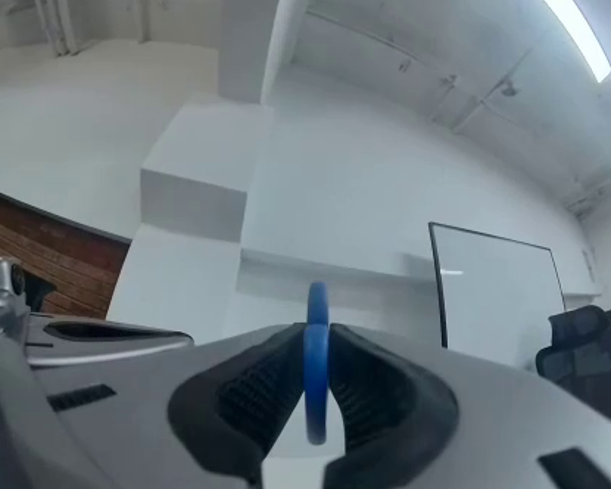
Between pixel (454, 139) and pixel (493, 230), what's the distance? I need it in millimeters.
approx. 1010 mm
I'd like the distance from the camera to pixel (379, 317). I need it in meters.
approx. 1.051 m
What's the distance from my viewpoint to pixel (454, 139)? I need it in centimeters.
approx. 175.4 cm
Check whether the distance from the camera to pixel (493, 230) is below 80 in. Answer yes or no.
yes
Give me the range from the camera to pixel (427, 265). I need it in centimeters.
approx. 106.0 cm
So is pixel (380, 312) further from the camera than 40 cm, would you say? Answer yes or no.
yes
